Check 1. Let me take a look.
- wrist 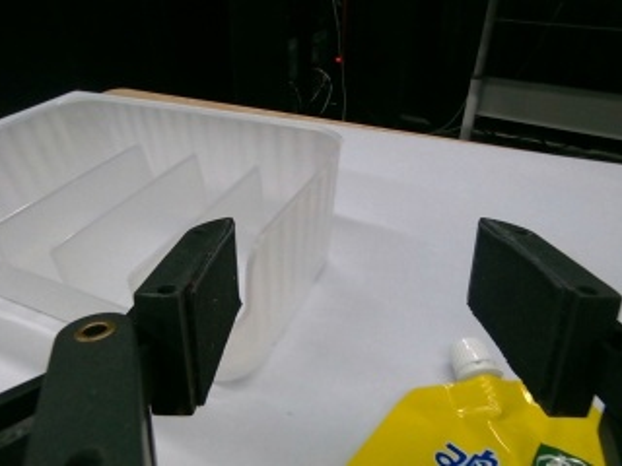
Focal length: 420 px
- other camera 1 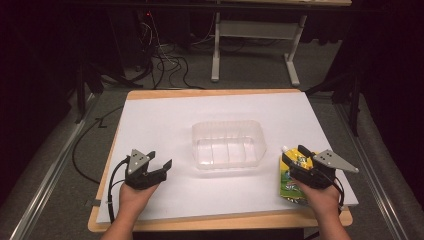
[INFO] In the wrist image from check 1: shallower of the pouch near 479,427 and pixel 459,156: pouch near 479,427
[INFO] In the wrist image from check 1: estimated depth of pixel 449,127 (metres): 1.912
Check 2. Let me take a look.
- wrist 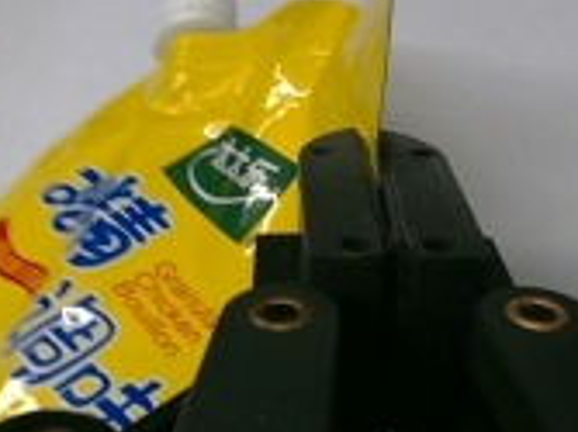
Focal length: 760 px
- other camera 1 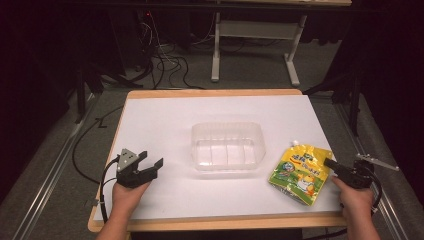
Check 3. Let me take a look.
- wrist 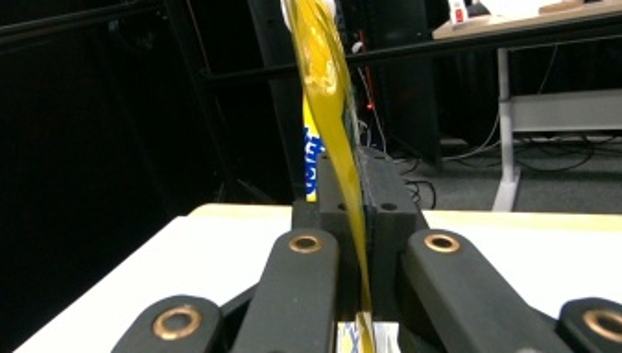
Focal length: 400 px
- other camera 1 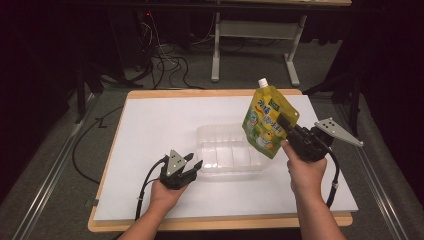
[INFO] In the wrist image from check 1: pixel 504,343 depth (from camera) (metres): 0.086
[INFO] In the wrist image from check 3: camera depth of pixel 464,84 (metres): 1.873
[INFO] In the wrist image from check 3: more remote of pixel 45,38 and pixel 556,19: pixel 45,38
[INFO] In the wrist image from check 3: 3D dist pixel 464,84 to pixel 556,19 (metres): 0.960
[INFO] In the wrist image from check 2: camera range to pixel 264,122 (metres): 0.165
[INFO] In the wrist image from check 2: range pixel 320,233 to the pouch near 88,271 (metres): 0.087
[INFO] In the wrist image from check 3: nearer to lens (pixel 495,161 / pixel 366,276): pixel 366,276
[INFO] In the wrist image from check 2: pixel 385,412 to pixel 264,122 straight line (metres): 0.091
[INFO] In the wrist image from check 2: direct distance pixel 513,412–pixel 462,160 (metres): 0.110
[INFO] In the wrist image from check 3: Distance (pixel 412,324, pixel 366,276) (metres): 0.013
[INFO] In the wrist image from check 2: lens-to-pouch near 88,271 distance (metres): 0.159
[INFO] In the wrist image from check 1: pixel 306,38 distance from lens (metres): 1.891
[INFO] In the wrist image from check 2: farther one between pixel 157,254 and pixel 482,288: pixel 157,254
